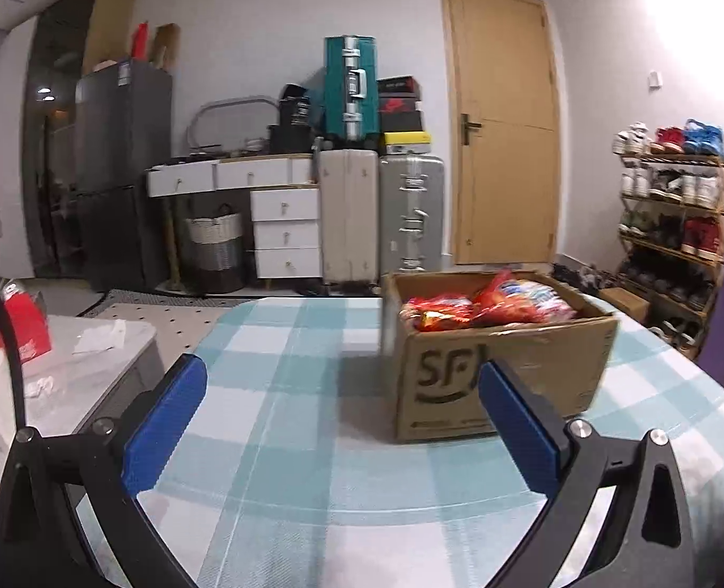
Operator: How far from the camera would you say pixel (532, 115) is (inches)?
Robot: 87.9 inches from the camera.
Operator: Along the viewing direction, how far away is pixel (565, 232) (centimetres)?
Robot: Approximately 266.8 centimetres.
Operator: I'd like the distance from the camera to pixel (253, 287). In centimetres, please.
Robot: Around 215.7 centimetres.
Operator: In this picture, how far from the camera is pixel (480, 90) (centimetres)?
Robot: Looks like 215.2 centimetres.
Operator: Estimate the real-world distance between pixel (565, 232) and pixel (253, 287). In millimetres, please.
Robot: Straight line: 2803 millimetres.
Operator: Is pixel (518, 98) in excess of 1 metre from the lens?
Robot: yes
